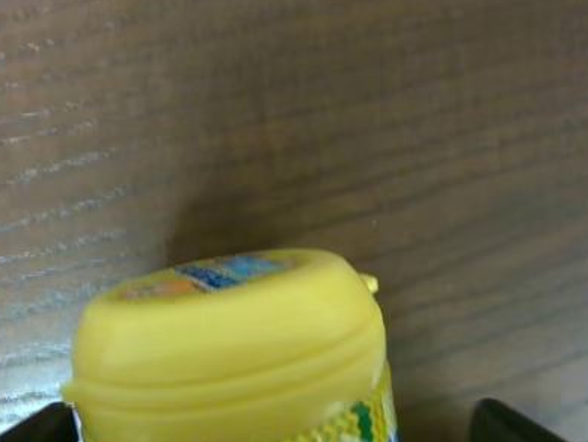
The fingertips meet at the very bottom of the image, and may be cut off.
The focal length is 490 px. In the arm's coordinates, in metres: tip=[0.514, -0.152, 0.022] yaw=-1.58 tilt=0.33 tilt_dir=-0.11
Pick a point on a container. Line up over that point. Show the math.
Container: at (229, 395)
Going straight down, the gripper lands at: (265, 439)
Gap right in the image: about -0.006 m
Gap up in the image: about 0.018 m
Image right, in the arm's axes = (cos(yaw), sin(yaw)) = (cos(-1.58), sin(-1.58)) = (-0.009, -1.000)
Image up, in the arm's axes = (-sin(yaw), cos(yaw)) = (1.000, -0.009)
Move = gap right * image right + gap up * image up = -0.006 * (-0.009, -1.000) + 0.018 * (1.000, -0.009) = (0.018, 0.006) m
Goal = tip + move = (0.514, -0.152) + (0.018, 0.006) = (0.532, -0.146) m
Distance to move = sqrt(0.018^2 + 0.006^2) = 0.019 m
Lined up before moving (within 0.02 m)? 0.019 < 0.02, so yes
